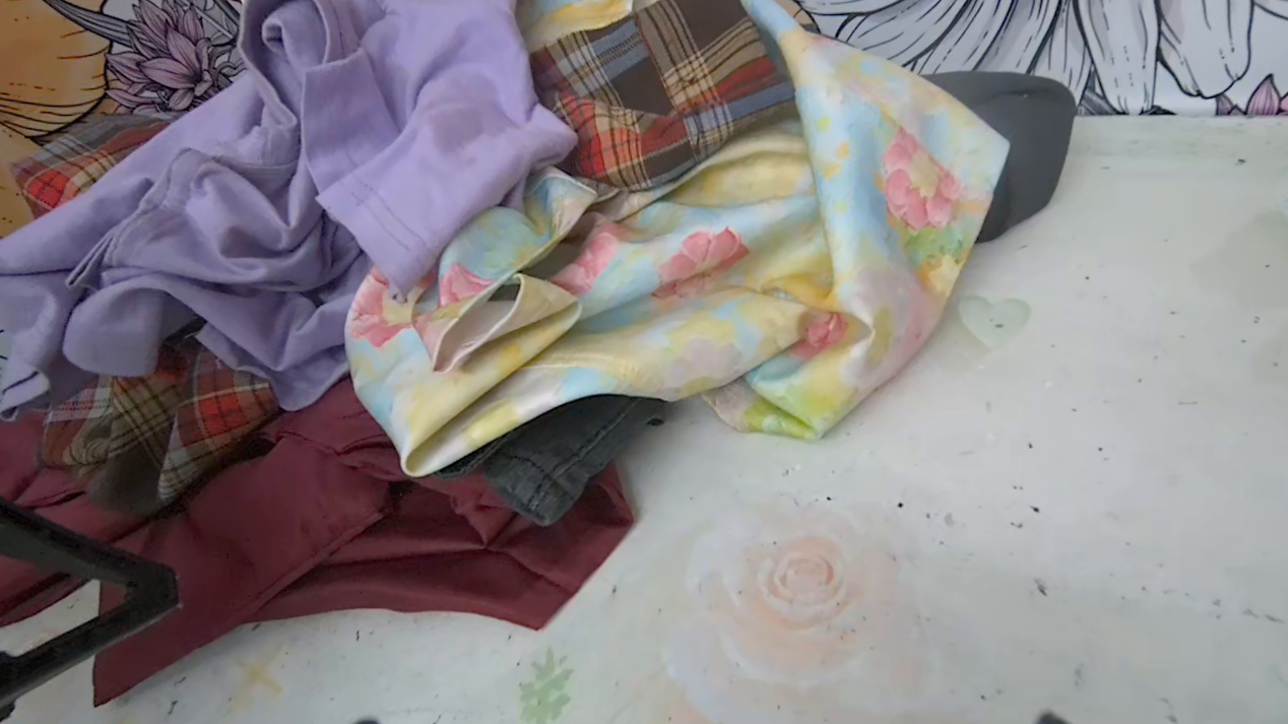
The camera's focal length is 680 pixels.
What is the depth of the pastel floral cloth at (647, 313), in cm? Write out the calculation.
True size ≈ 26.0 cm
Endpoints: (476, 449), (935, 87)
Size in the image = √((935 - 476)² + (449 - 87)²) = 585 px
Distance from the camera = focal length × true size / size in the image = 680 × 26.0 / 585 = 30.2 cm
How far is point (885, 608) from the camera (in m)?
0.259
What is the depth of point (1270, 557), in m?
0.241
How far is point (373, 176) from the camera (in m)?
0.298
